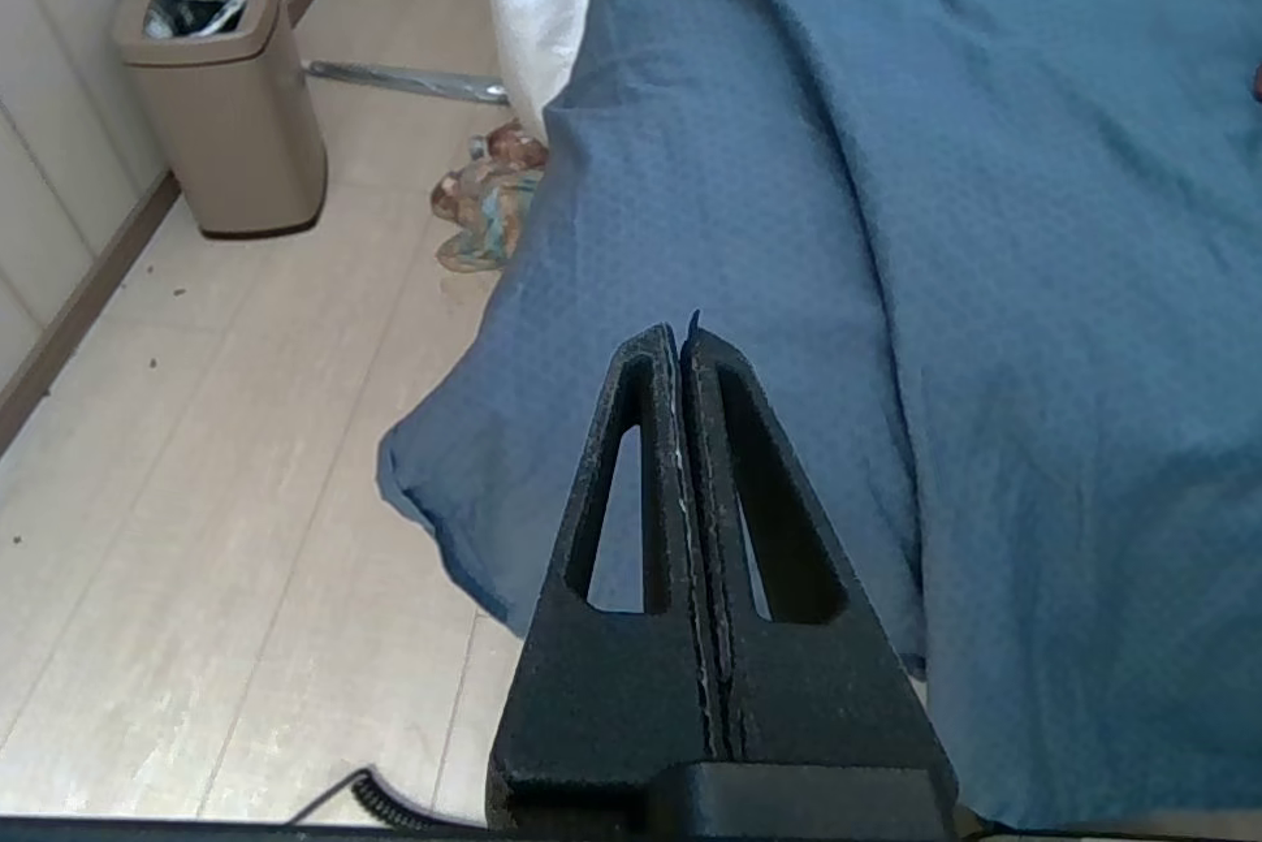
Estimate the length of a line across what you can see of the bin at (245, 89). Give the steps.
True span: about 20.2 cm
Endpoints: (151, 120), (303, 71)
Apparent span = sqrt((303 - 151)^2 + (120 - 71)^2) = 160 px
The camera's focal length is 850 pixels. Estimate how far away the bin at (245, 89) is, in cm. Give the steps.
Depth = focal length * true span / apparent span = 850 * 20.2 / 160 = 107.3 cm
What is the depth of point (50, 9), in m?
0.971
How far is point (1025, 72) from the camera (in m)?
0.394
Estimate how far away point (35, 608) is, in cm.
93.6
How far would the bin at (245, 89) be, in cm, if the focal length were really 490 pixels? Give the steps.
Depth = focal length * true span / apparent span = 490 * 20.2 / 160 = 61.9 cm
